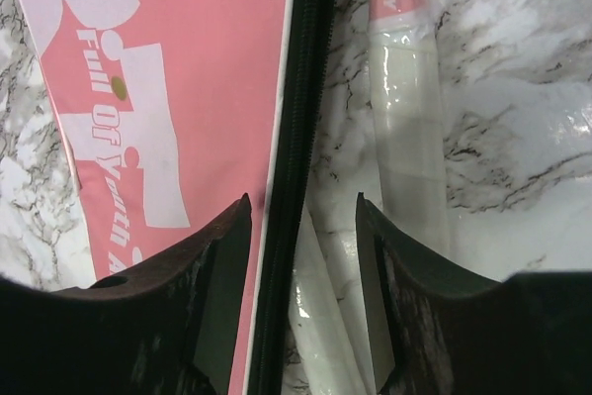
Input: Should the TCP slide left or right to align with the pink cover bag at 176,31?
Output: Left
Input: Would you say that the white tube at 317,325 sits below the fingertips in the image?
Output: Yes
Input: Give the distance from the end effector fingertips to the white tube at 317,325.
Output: 0.071 metres
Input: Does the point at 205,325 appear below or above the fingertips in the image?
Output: Below
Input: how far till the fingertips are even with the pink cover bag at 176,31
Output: 0.058 metres
